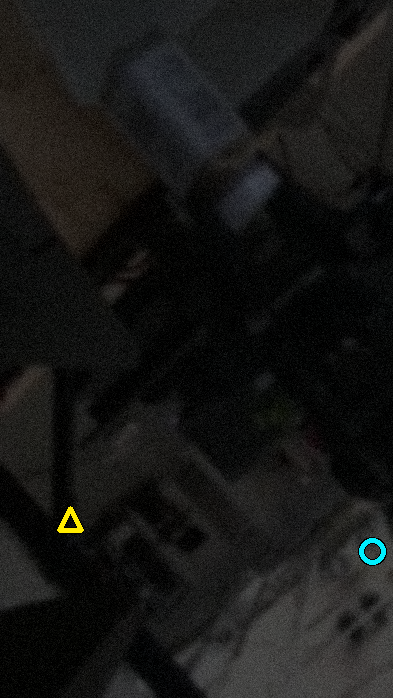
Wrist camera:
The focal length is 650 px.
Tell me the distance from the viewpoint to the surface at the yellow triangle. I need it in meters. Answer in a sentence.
I'd say 0.78 meters.
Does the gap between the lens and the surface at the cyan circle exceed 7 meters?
Nope.
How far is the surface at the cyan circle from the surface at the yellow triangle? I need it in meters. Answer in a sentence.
It comes to 4.37 meters.
